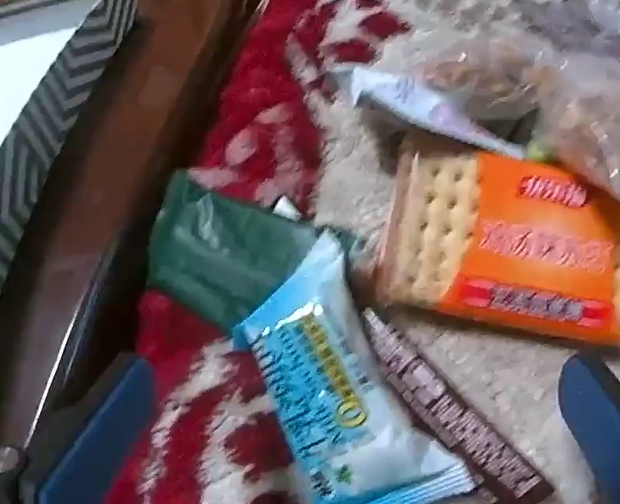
sensor-to-pixel 344,393 distance	14.2 centimeters
sensor-to-pixel 251,480 distance	15.3 centimeters
sensor-to-pixel 449,432 distance	14.4 centimeters
sensor-to-pixel 112,171 distance	21.4 centimeters
